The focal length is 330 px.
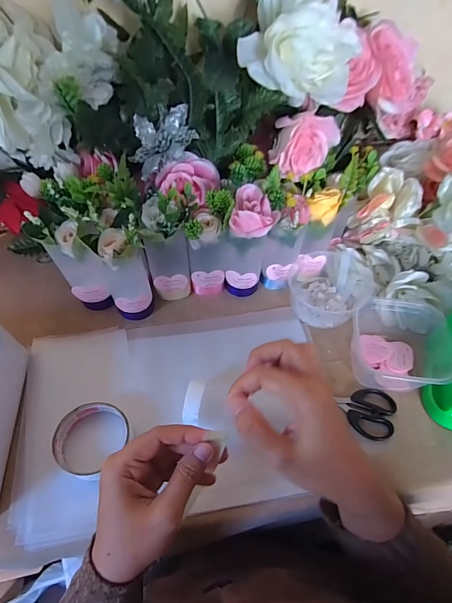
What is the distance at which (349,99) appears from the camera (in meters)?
0.433

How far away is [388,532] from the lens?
0.745 ft

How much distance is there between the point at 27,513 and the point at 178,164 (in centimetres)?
42.7

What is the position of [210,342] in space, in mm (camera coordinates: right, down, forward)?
(-21, 61, 449)

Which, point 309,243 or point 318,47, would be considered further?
point 309,243

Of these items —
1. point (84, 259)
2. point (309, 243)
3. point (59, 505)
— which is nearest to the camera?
point (59, 505)

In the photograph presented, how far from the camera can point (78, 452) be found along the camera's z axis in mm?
362

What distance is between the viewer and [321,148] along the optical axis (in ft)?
1.412

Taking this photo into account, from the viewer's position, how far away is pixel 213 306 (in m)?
0.496

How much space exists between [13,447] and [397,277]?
1.716 feet

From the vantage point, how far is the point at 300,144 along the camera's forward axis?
16.68 inches

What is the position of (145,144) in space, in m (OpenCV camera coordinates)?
(-0.097, -0.181, 0.449)

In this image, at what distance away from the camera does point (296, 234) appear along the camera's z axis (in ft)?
1.469

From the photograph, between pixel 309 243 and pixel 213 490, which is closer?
pixel 213 490

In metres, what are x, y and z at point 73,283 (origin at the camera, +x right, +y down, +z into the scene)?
(-0.199, -0.017, 0.452)

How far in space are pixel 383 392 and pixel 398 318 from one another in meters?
0.117

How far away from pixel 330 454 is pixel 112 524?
159 millimetres

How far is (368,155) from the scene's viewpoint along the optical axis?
48.0 cm

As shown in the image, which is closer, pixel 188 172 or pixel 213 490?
pixel 213 490

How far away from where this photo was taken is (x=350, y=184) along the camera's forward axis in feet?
1.495

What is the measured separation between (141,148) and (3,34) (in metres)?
0.152

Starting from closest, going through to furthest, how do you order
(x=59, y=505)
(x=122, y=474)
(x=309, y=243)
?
1. (x=122, y=474)
2. (x=59, y=505)
3. (x=309, y=243)

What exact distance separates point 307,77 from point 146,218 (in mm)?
213
